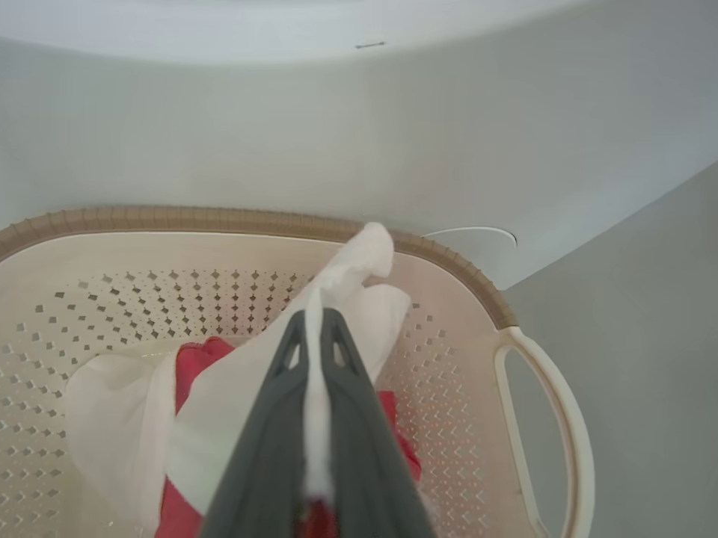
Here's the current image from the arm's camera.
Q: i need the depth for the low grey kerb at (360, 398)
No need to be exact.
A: Low grey kerb not found.
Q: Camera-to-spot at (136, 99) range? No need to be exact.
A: 15 centimeters.
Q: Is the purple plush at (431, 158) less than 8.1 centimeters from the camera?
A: Not in this picture.
